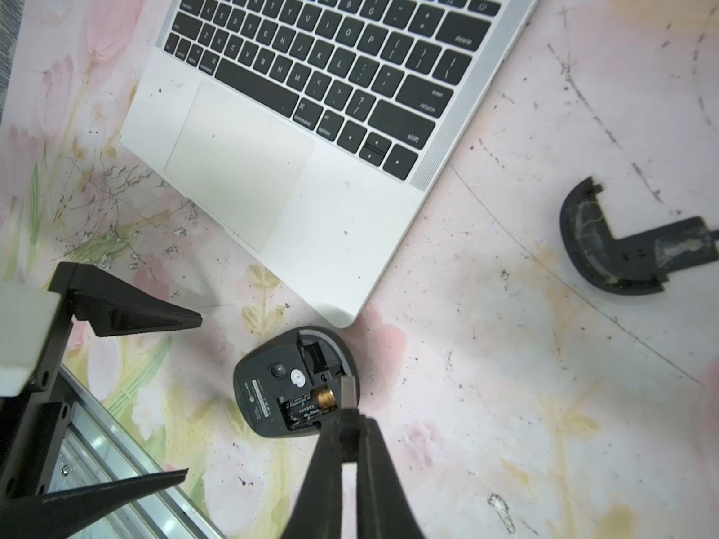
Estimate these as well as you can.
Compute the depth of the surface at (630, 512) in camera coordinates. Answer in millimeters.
143 millimeters.
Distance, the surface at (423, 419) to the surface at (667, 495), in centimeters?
10.5 centimeters.
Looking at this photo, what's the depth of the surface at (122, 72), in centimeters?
31.3 centimeters.
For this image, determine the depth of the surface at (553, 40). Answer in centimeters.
16.1 centimeters.
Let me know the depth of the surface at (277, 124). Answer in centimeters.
21.8 centimeters.
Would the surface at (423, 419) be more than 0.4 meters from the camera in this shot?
No.
